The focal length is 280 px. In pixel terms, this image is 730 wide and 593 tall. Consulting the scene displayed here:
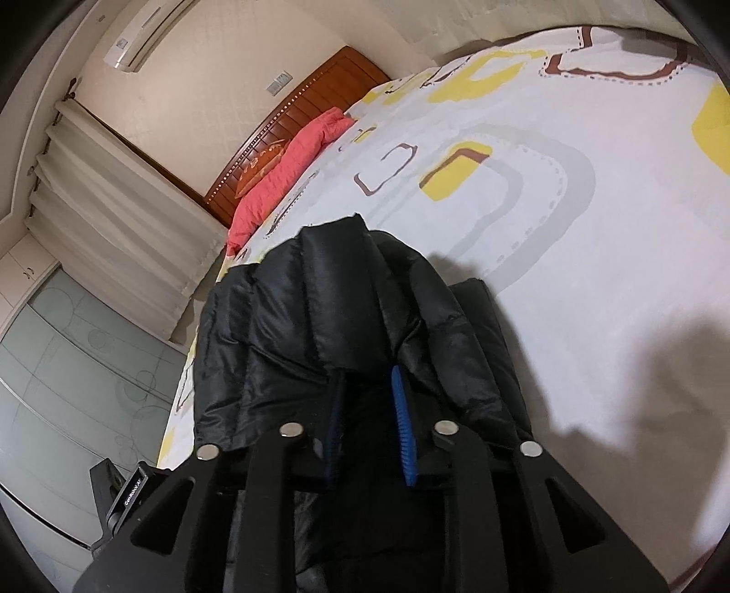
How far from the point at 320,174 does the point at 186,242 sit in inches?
55.01

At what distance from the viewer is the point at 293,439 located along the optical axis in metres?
0.07

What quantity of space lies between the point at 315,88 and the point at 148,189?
122.6 centimetres

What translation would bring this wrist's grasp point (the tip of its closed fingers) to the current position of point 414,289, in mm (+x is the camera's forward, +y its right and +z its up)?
(7, 21, 45)

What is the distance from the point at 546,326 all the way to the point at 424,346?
0.06m

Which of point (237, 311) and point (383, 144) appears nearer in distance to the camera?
point (237, 311)

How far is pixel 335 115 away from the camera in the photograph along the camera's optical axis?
99.5cm

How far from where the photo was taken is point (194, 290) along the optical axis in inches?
68.25

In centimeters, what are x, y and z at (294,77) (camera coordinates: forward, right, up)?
(118.6, -43.9, 133.5)

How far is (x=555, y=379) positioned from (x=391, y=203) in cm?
24.5

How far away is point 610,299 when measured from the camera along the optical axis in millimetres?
92

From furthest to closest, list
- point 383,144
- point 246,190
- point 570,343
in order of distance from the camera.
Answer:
1. point 246,190
2. point 383,144
3. point 570,343

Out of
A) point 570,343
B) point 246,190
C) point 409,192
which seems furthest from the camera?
point 246,190

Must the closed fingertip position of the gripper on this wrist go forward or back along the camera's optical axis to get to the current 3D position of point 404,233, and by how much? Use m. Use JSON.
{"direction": "forward", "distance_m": 0.107}

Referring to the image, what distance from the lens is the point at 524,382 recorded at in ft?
0.35

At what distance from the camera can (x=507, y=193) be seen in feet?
0.56

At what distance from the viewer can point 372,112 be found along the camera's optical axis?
0.84 meters

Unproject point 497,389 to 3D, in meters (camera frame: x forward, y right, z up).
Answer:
(0.103, 0.052, -0.033)

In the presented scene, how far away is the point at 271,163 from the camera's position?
1.13 meters

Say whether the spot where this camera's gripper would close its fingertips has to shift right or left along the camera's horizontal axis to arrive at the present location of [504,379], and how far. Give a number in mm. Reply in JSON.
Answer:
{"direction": "right", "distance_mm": 55}

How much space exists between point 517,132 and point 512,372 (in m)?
0.22

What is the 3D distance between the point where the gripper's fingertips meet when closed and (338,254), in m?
0.06

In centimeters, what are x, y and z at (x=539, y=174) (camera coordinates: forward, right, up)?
(15.4, 11.9, 9.3)

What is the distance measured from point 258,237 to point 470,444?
3.455 ft

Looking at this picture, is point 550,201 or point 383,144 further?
point 383,144

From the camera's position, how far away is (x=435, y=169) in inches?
10.20

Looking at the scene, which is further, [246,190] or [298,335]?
[246,190]
